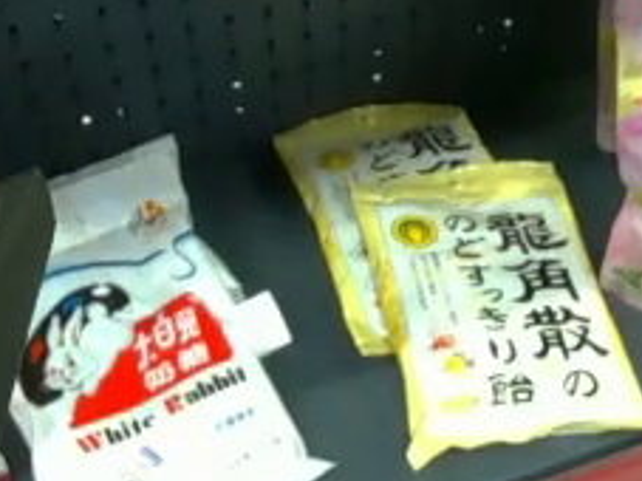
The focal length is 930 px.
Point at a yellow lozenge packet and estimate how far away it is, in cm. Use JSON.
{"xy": [513, 357], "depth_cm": 48.3}
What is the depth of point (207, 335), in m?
0.466
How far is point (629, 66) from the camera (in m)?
0.444
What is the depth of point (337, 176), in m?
0.579
